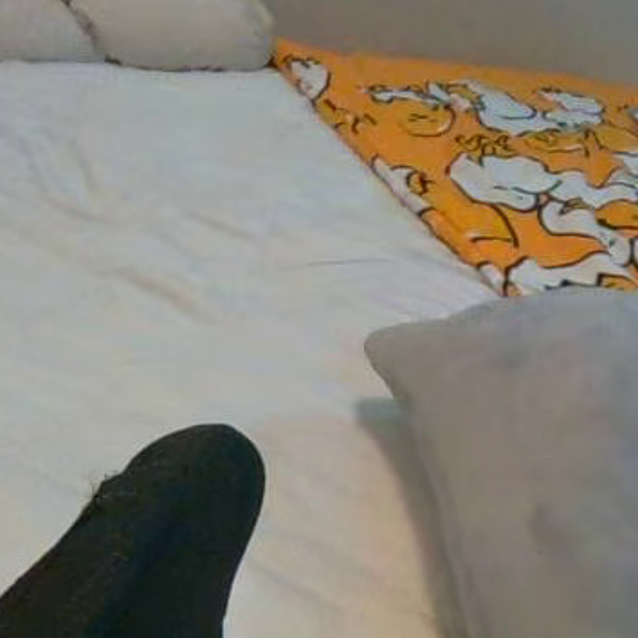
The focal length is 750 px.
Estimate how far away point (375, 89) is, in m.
1.027
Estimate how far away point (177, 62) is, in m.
0.970
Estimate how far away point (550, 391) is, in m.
0.343
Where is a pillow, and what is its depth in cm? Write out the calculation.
Pixel: (172, 24)
Edge pixels: (82, 24), (271, 24)
Size in the image = 271 - 82 = 189 px
Real size ≈ 25.1 cm
Distance = focal length · real size / size in the image = 750 · 25.1 / 189 = 99.6 cm
